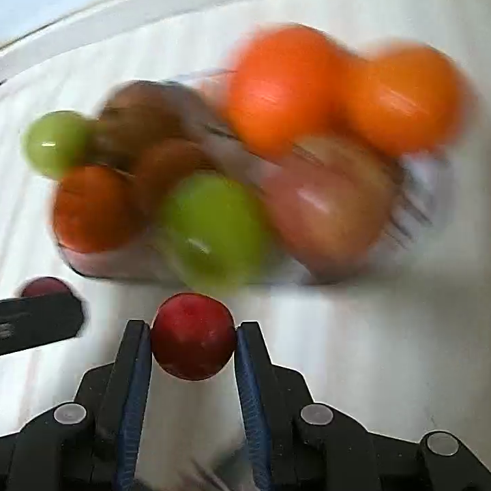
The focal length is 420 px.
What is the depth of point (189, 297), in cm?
12.2
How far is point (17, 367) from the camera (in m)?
0.313
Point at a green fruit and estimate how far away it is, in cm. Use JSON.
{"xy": [56, 142], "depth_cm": 28.5}
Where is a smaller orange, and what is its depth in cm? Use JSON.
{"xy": [404, 99], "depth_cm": 16.5}
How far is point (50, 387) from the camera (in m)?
0.291
